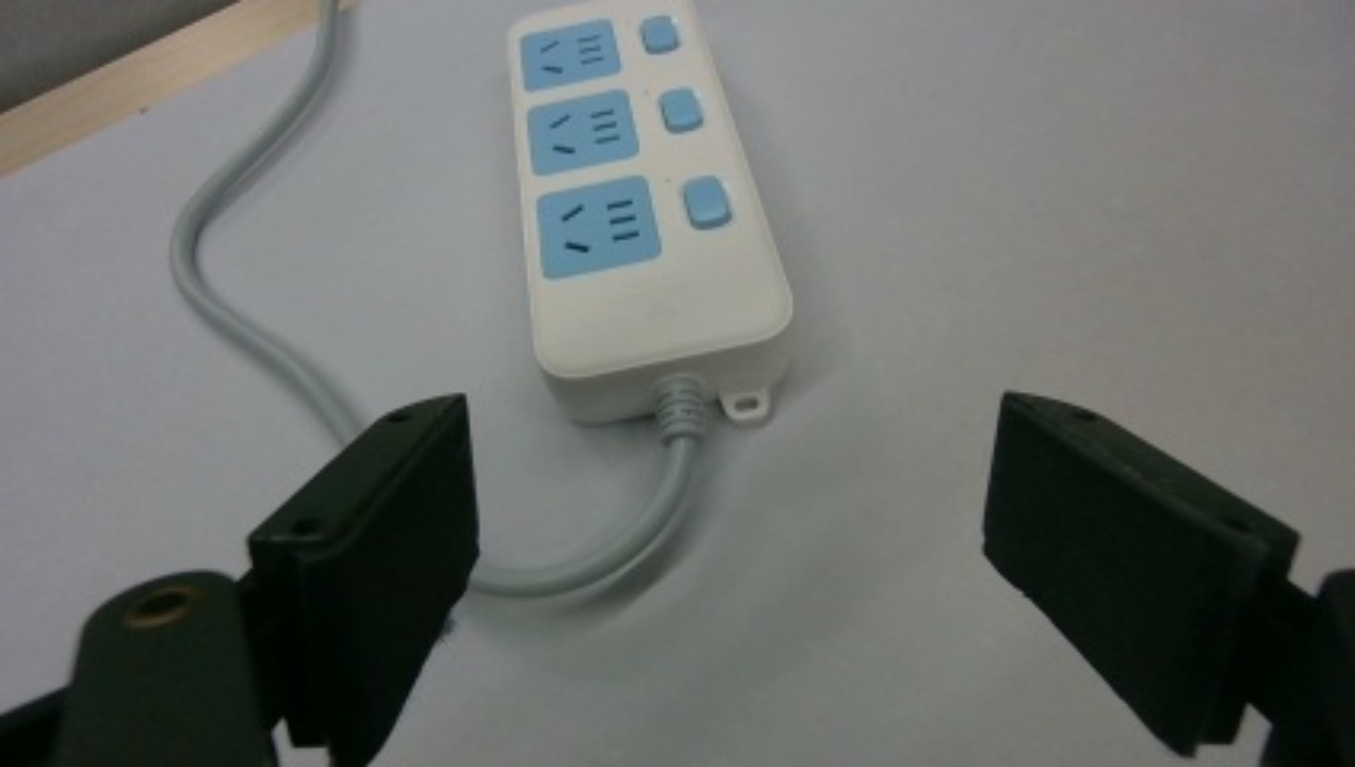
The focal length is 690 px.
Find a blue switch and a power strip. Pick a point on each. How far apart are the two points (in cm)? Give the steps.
Blue switch: at (704, 190), depth: about 20.4 cm
Power strip: at (656, 279), depth: about 19.1 cm
Gap across the image: about 3.2 cm
Depth gap = 20.4 - 19.1 = 1.3 cm
Straight-line distance = sqrt(gap across the image^2 + depth gap^2) = sqrt(3.2^2 + 1.3^2) = 3.5 cm
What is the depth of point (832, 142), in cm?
25.3
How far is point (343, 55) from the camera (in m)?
0.31
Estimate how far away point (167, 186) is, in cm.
27.9
